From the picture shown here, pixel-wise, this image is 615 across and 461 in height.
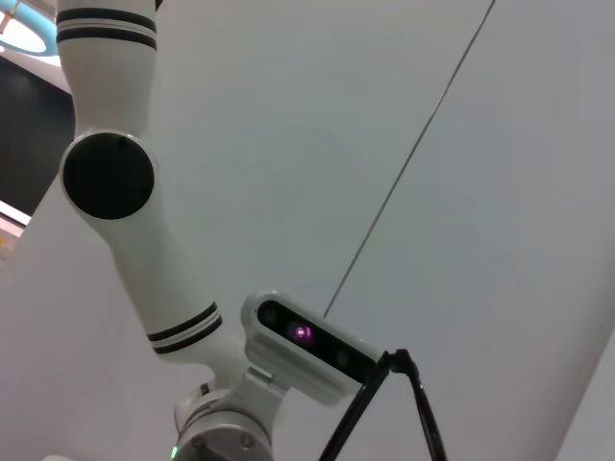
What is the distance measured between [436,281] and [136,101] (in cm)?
49.8

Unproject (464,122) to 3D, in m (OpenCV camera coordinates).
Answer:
(0.188, -0.137, 0.731)

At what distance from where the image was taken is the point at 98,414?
0.74 m

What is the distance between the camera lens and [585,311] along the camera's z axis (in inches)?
30.19

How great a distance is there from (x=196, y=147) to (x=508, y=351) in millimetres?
480

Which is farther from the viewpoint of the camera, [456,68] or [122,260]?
[456,68]

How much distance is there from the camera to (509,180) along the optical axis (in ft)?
2.44

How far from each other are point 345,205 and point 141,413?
0.37 m

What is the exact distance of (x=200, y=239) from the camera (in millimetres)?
736

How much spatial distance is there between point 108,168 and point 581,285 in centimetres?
64.0

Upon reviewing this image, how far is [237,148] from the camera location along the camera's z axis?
723 mm

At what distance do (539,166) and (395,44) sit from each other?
23.8 centimetres

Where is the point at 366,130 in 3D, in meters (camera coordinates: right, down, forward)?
(0.066, -0.128, 0.728)

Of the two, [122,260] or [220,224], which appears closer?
[122,260]

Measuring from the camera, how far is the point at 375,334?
2.467 ft

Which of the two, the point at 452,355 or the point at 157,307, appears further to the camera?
the point at 452,355

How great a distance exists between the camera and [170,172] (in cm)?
72.1

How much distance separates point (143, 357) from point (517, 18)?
2.081 ft

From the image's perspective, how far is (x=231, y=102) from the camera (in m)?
0.72

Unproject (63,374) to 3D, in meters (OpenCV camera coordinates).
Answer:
(-0.314, 0.179, 0.739)

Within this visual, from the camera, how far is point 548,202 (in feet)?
2.46
